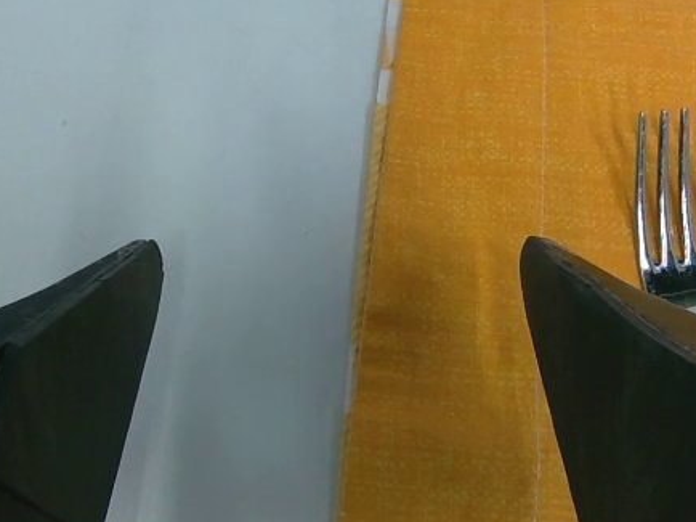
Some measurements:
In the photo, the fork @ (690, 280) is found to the right of the gripper.
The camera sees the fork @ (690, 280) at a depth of 7 inches.
